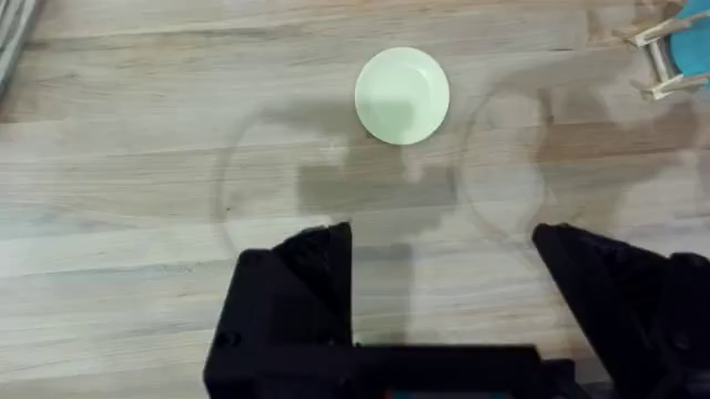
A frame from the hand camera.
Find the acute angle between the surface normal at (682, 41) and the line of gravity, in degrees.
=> 79°
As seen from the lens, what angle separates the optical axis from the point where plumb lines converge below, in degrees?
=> 8°
